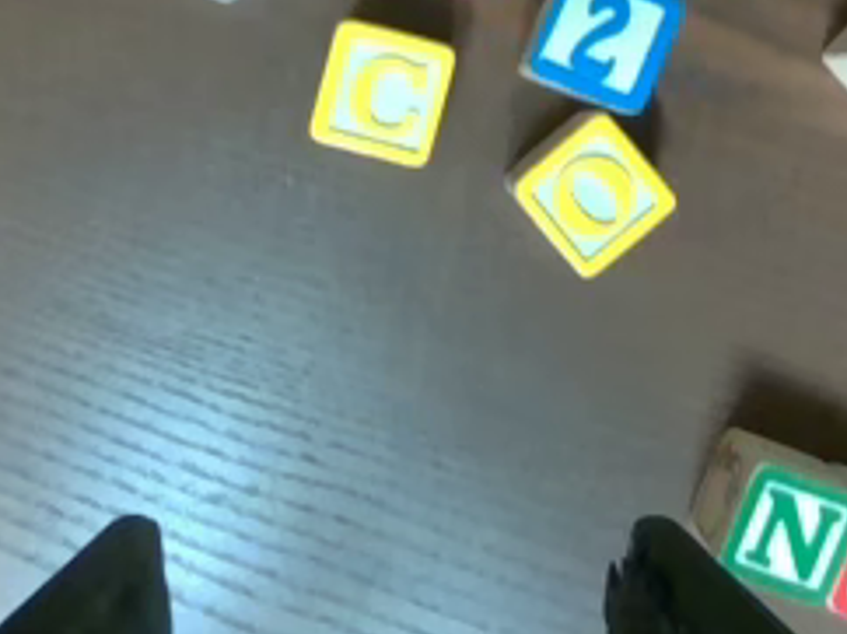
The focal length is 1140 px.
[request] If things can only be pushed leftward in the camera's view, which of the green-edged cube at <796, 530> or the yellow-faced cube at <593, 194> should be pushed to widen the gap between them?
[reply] The yellow-faced cube
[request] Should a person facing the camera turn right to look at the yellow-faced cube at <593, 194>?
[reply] No
